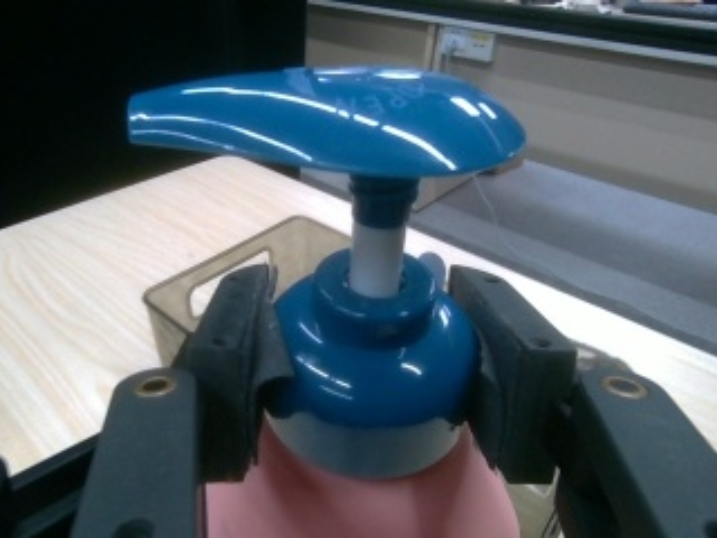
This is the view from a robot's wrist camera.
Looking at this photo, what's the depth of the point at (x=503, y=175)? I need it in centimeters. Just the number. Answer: 233.4
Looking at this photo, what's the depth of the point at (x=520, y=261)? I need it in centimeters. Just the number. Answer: 176.3
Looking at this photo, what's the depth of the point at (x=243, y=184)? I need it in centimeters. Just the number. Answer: 62.7
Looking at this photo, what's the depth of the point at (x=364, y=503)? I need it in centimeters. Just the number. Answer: 7.3
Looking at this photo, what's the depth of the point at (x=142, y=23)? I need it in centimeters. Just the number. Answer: 105.3
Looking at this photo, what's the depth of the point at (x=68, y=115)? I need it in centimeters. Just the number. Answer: 96.2
